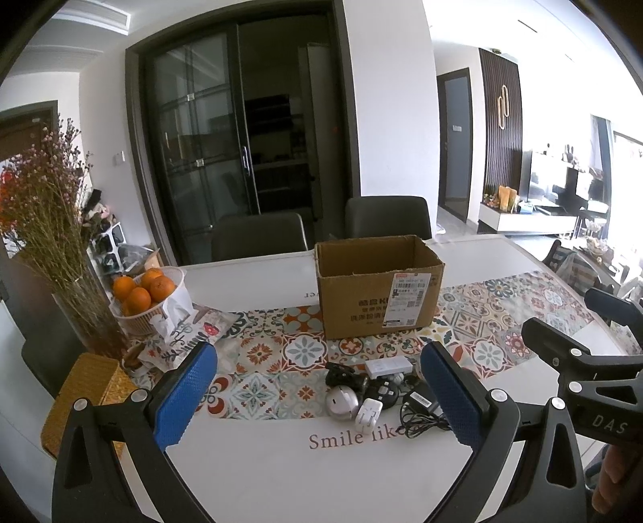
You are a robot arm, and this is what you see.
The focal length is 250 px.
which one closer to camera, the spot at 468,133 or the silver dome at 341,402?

The silver dome at 341,402

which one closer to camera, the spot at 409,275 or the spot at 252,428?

The spot at 252,428

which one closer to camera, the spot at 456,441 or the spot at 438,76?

The spot at 456,441

